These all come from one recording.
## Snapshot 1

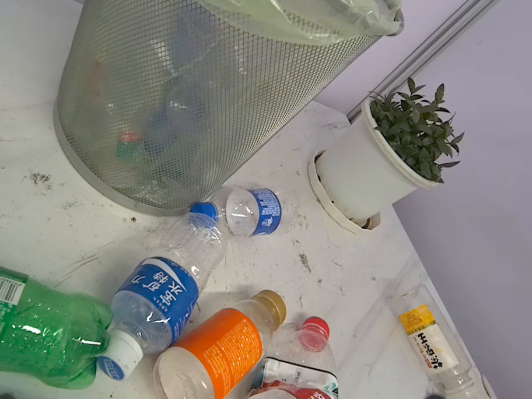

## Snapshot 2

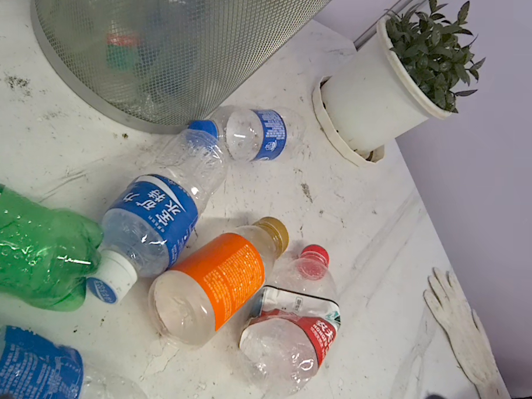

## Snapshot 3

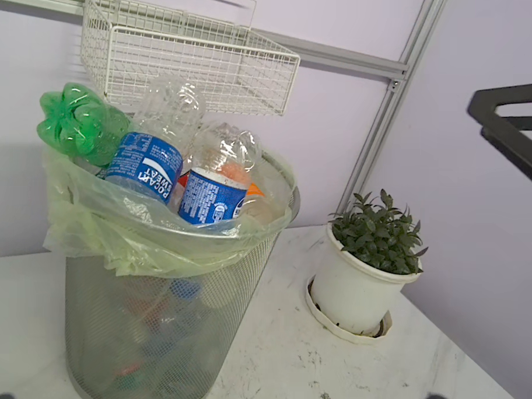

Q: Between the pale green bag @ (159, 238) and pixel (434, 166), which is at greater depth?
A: pixel (434, 166)
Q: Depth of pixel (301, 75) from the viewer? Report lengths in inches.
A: 31.0
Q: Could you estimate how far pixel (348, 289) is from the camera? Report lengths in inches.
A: 27.0
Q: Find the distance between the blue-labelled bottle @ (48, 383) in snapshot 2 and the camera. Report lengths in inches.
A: 7.7
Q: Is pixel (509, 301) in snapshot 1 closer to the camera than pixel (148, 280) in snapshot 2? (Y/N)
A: N
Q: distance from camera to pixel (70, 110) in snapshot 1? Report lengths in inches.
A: 14.8
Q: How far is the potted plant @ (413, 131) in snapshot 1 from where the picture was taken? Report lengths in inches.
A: 24.5
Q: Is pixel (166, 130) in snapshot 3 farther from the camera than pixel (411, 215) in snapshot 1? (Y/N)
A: N
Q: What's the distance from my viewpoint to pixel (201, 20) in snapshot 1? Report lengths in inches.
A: 10.6
